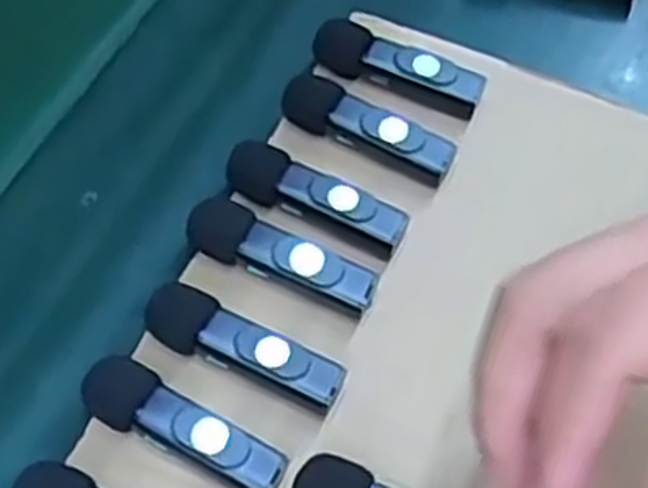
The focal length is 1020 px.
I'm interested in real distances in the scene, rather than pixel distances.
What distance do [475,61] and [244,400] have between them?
0.166 meters

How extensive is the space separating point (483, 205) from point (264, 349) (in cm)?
10.0

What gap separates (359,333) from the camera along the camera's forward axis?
32.6 centimetres

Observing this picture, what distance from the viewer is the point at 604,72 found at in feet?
1.301

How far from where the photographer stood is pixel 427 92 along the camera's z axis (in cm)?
37.2

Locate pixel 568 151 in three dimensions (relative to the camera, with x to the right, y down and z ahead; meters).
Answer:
(0.088, -0.033, 0.372)

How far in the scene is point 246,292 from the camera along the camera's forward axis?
33.2 cm

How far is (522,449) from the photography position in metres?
0.226

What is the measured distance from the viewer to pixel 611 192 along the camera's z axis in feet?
1.185

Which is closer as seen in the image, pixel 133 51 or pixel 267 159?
pixel 267 159

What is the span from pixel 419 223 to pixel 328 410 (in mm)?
77

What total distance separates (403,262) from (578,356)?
0.129m

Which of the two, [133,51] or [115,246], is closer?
[115,246]

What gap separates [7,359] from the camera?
12.41 inches

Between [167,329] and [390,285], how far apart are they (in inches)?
2.92

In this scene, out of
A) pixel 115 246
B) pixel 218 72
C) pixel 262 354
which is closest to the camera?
pixel 262 354

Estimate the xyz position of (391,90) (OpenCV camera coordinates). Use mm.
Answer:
(25, -56, 377)

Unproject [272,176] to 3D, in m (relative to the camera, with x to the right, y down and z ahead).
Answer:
(-0.018, -0.023, 0.344)

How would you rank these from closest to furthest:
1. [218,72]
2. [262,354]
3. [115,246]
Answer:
[262,354]
[115,246]
[218,72]

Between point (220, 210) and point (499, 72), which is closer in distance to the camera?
point (220, 210)

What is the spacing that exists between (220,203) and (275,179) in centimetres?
2.3

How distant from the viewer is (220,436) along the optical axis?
287mm

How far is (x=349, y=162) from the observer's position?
1.188 feet
